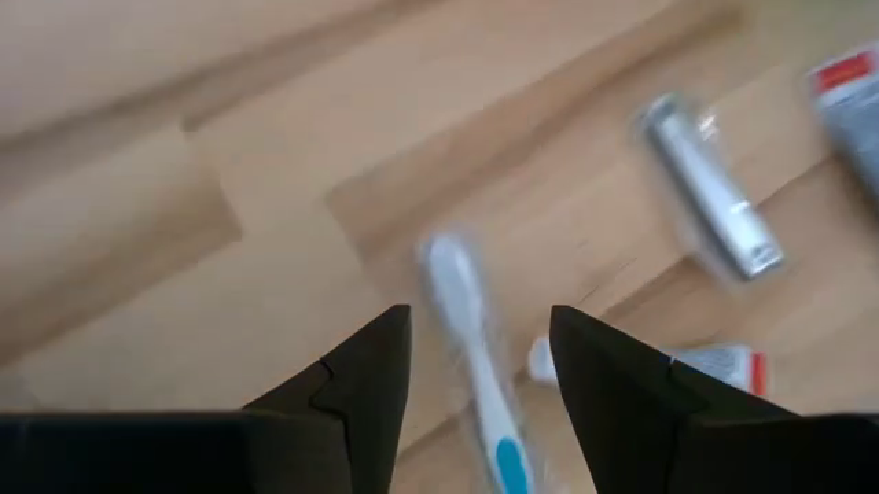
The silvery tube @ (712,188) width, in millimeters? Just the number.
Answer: 21
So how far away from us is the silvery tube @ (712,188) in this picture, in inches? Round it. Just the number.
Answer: 7
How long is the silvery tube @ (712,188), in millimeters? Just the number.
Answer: 81
